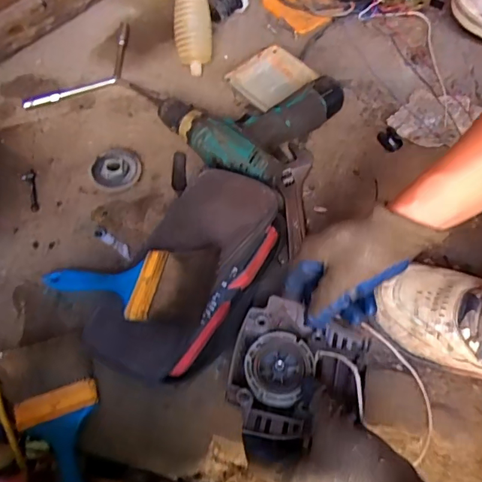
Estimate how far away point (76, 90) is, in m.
0.640
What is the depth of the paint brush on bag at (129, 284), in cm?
44.7
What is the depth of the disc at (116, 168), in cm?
55.4
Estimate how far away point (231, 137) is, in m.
0.561
